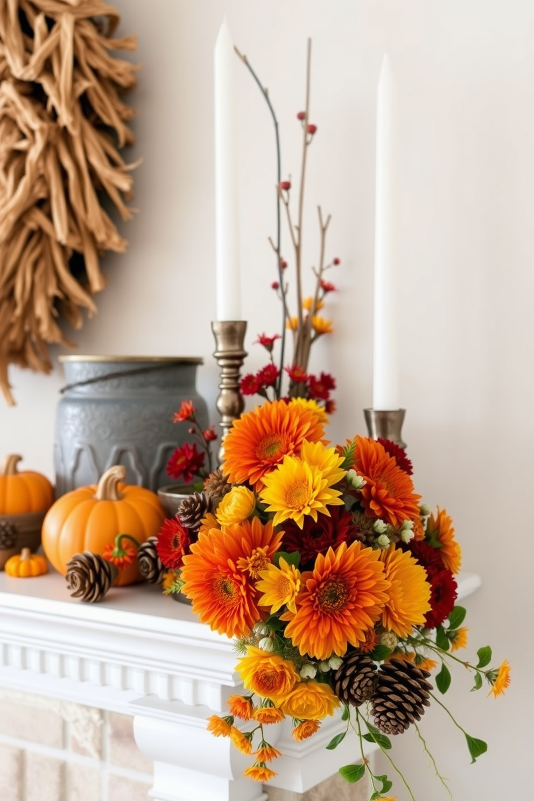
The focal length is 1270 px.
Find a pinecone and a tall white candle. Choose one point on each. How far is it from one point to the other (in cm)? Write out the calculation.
Pinecone: pixel (399, 696), depth ≈ 92.9 cm
Tall white candle: pixel (385, 250), depth ≈ 117.2 cm
Offset in the image plane ≈ 35.4 cm
Depth offset = 117.2 - 92.9 = 24.3 cm
Distance = √(offset in the image plane² + depth offset²) = √(35.4² + 24.3²) = 42.9 cm
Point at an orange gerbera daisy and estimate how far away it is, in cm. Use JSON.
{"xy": [338, 601], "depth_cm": 92.6}
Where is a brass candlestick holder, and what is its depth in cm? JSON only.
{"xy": [229, 372], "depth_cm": 117.9}
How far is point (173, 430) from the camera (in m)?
1.304
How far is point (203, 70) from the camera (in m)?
1.410
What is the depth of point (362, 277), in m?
1.296
